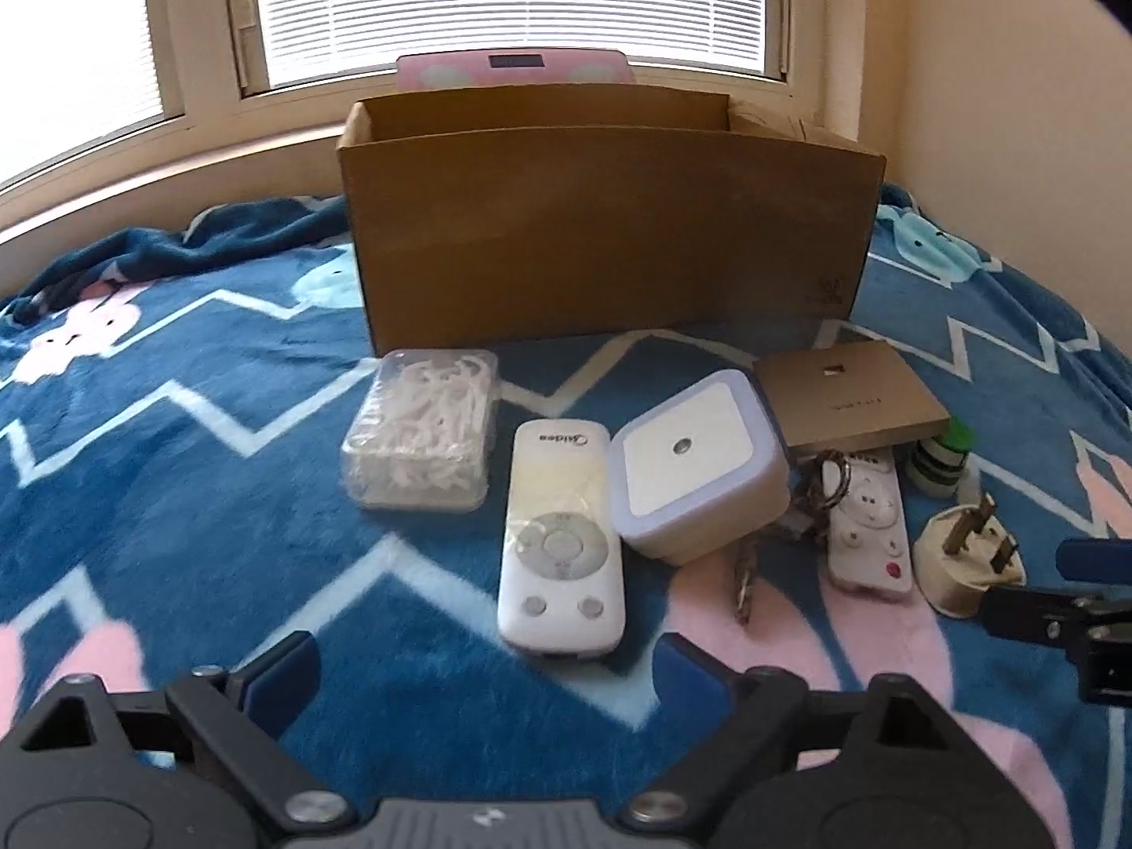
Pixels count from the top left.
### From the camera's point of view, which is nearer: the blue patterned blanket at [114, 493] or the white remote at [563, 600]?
white remote

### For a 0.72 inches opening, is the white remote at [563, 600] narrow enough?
no

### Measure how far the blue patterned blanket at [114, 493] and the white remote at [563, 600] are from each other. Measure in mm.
234

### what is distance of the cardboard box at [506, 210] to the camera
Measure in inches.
10.9

